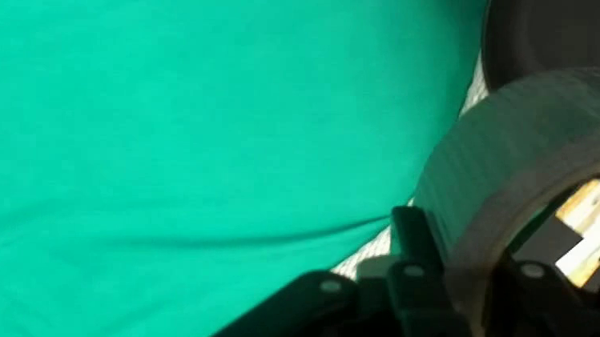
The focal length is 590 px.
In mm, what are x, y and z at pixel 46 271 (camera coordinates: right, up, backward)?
(-212, -87, -507)

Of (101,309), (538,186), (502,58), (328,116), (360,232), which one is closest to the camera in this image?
(538,186)

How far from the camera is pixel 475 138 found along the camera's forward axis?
0.494 ft

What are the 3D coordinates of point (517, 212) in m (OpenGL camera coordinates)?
(0.047, -0.010, -0.125)

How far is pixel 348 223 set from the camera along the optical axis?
45.2 cm

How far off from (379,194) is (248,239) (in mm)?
111

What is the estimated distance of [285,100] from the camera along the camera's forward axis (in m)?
0.421

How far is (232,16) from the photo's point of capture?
40.1cm

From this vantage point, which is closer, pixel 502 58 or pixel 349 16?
pixel 502 58

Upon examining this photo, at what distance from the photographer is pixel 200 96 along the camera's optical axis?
16.83 inches

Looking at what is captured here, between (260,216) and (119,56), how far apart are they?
0.155 m

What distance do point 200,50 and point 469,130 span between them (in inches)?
11.42

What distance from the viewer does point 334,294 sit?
117 millimetres

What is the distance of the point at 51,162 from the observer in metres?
0.462

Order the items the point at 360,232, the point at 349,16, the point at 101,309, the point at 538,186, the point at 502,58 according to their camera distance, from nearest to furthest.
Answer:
the point at 538,186 < the point at 502,58 < the point at 349,16 < the point at 360,232 < the point at 101,309

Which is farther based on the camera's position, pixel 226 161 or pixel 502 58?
pixel 226 161

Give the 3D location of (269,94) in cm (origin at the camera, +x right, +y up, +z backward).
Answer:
(-2.1, 5.3, -42.0)

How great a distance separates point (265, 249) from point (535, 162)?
0.362 m

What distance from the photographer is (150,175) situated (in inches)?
18.02

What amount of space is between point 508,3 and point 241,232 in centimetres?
25.7

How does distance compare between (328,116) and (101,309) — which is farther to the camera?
(101,309)

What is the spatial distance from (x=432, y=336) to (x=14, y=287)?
19.92 inches

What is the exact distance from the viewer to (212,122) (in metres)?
0.434
